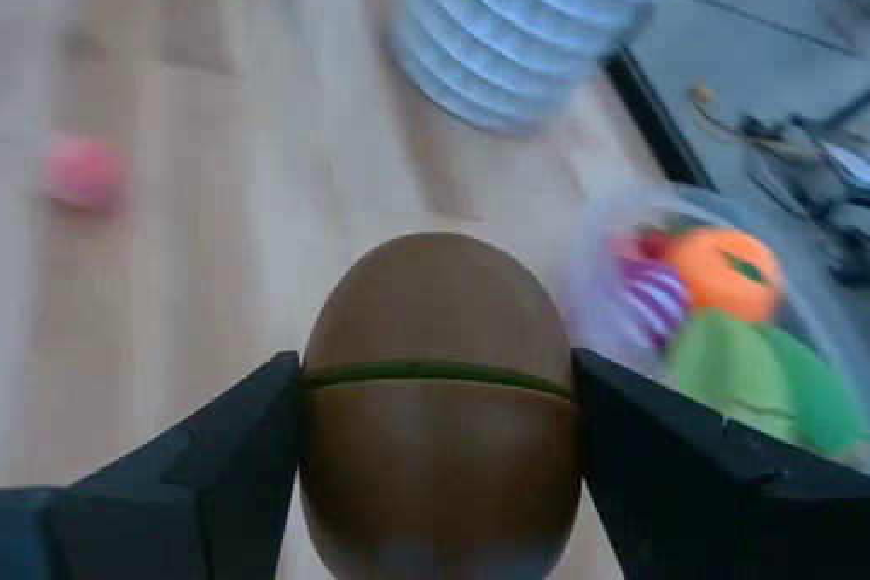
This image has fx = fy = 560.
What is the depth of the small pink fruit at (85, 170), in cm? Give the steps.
Actual span ≈ 2.6 cm
Opposite edges: (85, 137), (85, 207)
Apparent span = 207 - 137 = 70 px
Distance from the camera = focal length * actual span / apparent span = 560 * 2.6 / 70 = 20.8 cm
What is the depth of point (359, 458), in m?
0.084
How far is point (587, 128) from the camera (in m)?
0.412
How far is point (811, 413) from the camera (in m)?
0.247
